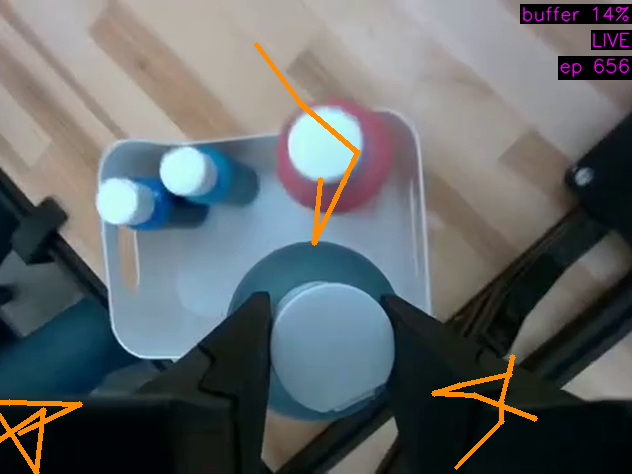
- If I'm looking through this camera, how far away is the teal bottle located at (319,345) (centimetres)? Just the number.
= 9.2
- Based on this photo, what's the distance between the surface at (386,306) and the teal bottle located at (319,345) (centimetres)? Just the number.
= 1.8
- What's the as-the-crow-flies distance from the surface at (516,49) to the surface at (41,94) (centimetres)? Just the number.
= 38.0
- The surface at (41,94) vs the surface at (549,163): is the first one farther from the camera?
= Yes
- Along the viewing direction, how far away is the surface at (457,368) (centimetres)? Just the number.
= 6.8
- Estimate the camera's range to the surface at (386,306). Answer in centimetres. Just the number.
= 9.8
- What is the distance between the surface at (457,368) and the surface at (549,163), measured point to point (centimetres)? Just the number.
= 28.1
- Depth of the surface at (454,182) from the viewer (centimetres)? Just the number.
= 31.3
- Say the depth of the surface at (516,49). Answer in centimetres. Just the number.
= 30.3
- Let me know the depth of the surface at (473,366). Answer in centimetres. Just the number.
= 6.9
